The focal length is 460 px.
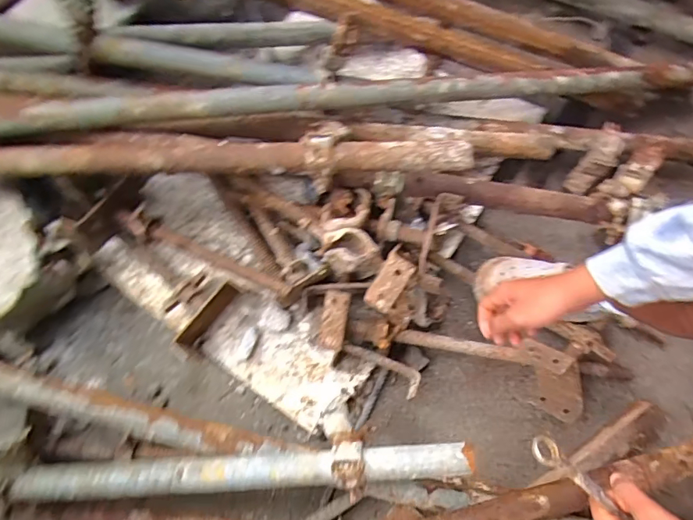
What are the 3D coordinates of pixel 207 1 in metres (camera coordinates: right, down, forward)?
(-0.314, -0.585, 1.031)

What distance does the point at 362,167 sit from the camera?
0.753 metres

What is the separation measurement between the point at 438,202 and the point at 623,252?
402mm

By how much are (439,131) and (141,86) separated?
0.580m

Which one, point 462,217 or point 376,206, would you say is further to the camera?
point 462,217

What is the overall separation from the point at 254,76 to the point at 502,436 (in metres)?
0.847

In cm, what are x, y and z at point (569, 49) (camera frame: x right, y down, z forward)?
(44.7, -42.2, 93.1)

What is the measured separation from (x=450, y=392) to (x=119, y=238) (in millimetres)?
746

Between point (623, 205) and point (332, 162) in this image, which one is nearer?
point (332, 162)

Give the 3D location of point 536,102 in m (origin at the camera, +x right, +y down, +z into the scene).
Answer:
(0.416, -0.344, 1.013)

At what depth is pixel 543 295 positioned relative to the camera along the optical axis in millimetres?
521

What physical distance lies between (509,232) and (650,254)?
1.954 feet

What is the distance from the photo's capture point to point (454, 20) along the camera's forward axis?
2.775 ft

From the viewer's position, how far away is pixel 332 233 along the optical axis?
29.85 inches

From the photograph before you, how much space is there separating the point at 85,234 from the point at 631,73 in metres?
1.121

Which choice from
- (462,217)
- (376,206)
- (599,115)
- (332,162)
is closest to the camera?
(332,162)

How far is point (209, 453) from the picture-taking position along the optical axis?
749 mm

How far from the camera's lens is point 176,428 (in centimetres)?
75.8

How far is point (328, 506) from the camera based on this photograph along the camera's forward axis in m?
0.846

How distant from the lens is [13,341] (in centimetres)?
88.1

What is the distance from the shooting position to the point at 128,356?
0.918 meters

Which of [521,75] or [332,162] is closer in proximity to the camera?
[332,162]

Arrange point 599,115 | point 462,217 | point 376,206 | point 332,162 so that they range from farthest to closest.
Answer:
point 599,115, point 462,217, point 376,206, point 332,162
